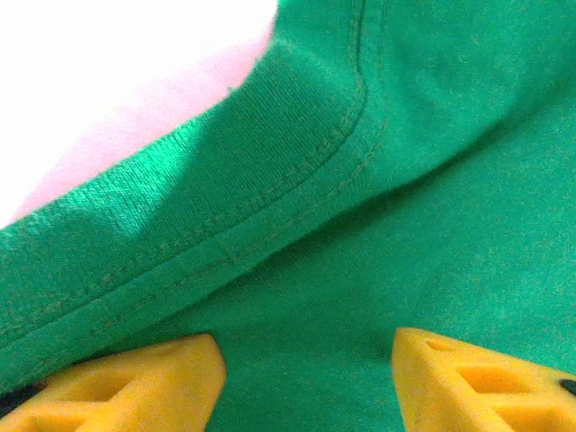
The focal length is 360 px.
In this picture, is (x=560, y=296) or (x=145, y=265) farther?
(x=560, y=296)

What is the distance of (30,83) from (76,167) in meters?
0.019

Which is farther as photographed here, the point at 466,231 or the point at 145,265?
the point at 466,231

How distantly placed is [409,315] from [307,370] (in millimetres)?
32

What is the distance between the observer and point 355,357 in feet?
0.319

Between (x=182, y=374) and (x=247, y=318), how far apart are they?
19mm

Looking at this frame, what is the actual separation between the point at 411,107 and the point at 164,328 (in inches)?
3.13

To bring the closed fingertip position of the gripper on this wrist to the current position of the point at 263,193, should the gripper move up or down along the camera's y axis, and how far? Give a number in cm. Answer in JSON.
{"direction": "up", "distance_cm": 3.9}

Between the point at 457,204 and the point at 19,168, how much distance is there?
0.355ft

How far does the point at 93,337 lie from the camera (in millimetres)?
69

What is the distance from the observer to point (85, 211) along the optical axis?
0.067m

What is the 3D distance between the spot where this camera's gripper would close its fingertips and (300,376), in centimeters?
0.9

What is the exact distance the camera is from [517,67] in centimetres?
9.7

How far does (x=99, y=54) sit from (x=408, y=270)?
0.091m

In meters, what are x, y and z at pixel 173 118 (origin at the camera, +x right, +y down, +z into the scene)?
(-0.026, -0.022, 0.080)

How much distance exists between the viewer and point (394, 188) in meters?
0.091

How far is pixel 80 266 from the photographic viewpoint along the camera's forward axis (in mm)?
66

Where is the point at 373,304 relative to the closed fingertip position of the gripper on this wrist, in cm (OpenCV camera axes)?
(2.1, -1.1, 0.0)

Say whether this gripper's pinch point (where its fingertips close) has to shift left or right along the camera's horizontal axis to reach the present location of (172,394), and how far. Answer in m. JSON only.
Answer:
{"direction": "left", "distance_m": 0.025}

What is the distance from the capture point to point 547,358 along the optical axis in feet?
0.356

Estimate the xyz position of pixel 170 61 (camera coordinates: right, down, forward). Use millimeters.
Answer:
(-26, -34, 78)

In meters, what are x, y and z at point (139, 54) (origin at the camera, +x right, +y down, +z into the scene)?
(-0.033, -0.035, 0.077)

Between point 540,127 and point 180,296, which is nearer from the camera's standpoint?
point 180,296

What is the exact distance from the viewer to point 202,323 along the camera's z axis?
85 mm

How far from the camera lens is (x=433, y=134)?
3.46 inches
